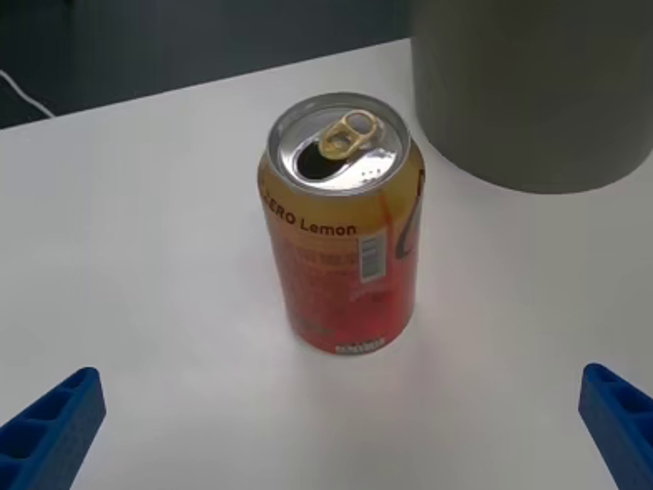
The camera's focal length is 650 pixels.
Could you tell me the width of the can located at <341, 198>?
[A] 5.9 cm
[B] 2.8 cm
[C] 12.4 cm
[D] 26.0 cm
A
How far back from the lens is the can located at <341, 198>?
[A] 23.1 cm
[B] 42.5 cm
A
